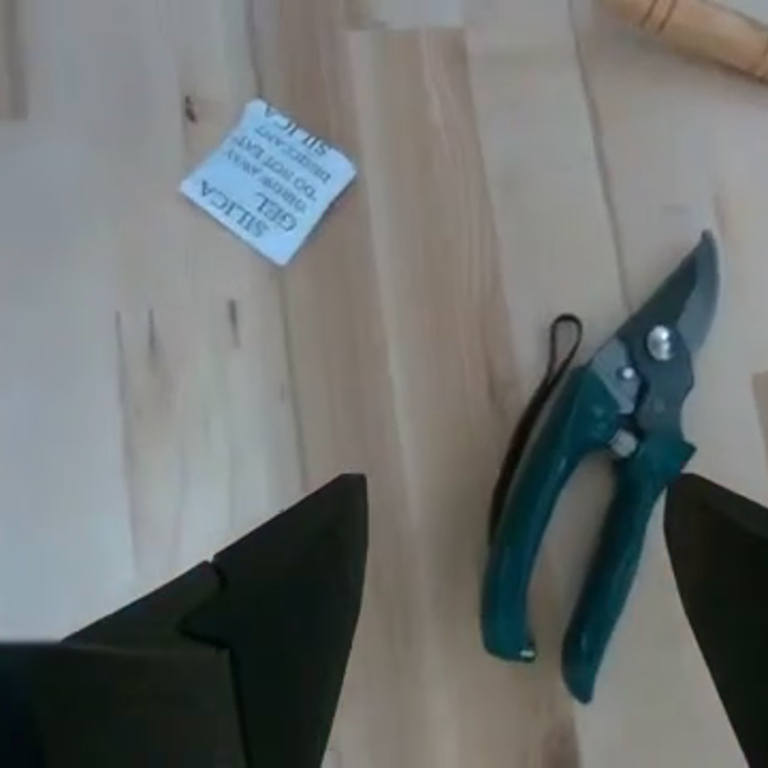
Fill the blank with left or right so the sentence is correct for the camera view: 'The gripper is not to the ___ of the wooden handle.'
Return JSON. -> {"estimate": "right"}
Would a gripper starting at the left edge of the image have more or less risk of hitting the wooden handle than one at the right edge? Return JSON. -> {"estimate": "less"}
